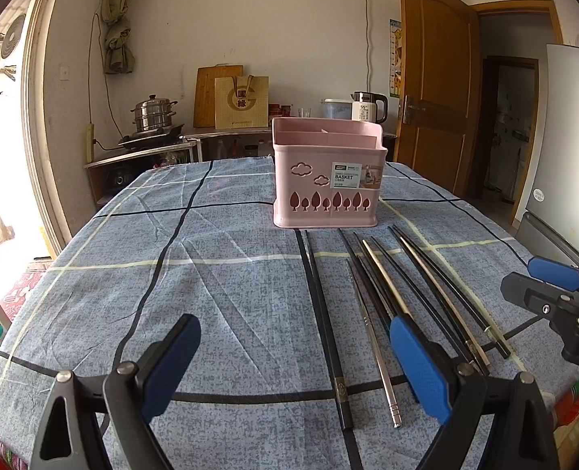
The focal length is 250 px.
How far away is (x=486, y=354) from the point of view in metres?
0.14

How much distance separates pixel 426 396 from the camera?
0.06 metres

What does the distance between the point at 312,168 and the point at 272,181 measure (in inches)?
7.81

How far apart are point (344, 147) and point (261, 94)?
1.23 m

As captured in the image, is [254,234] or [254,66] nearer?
[254,234]

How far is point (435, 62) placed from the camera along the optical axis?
1.08m

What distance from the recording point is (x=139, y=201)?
409 mm

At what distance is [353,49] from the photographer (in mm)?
1364

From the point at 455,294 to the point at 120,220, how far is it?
1.592ft

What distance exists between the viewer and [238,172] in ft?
1.77

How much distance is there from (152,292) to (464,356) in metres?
0.29

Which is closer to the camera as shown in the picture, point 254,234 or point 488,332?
point 488,332

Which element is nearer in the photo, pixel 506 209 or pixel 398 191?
pixel 398 191

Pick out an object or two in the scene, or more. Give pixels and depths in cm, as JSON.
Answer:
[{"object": "steel pot", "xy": [154, 116], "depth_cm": 115.9}, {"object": "paper bag", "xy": [241, 102], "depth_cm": 125.8}, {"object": "pink divided basket", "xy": [326, 179], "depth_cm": 30.3}, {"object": "blue checked tablecloth", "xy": [225, 292], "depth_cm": 22.0}]

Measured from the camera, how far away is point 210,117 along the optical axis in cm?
144.8

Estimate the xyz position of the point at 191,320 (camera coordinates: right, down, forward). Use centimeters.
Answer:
(-4.3, 3.7, 9.9)

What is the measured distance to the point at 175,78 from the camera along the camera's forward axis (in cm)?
132.0

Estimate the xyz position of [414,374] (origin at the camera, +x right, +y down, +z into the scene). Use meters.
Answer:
(0.048, 0.053, 0.076)
